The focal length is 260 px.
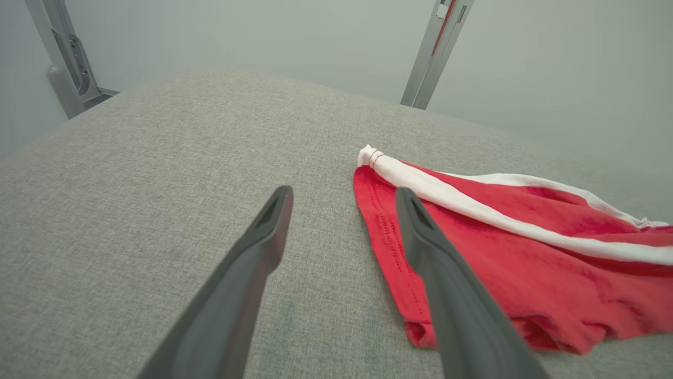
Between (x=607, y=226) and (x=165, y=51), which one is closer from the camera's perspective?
(x=607, y=226)

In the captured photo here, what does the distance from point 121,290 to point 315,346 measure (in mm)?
115

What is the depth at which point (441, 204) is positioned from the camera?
8.46 inches

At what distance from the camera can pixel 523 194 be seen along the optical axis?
0.226 metres

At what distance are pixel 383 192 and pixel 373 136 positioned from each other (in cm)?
9.9

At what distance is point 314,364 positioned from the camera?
134 mm

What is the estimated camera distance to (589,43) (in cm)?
55.3

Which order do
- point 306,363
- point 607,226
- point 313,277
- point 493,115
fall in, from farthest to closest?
point 493,115, point 607,226, point 313,277, point 306,363

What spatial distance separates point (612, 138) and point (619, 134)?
0.017m

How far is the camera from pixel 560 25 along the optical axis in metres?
0.541

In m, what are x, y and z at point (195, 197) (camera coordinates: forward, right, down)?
(0.194, -0.108, 0.012)

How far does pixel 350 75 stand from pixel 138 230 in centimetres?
63.7

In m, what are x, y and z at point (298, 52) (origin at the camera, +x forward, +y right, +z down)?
(0.676, -0.100, -0.341)

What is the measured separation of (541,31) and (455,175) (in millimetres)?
570

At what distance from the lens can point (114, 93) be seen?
2.751 ft

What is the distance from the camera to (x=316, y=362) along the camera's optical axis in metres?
0.135

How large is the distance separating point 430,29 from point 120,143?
2.103ft

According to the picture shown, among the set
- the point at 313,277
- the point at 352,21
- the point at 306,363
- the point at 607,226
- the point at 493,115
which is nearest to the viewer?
the point at 306,363

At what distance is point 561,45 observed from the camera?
1.853 ft

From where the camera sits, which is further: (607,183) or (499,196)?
(607,183)

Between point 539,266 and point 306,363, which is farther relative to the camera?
point 539,266

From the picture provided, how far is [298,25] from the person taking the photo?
634mm

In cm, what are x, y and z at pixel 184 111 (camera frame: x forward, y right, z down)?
(28.2, -16.9, -7.8)
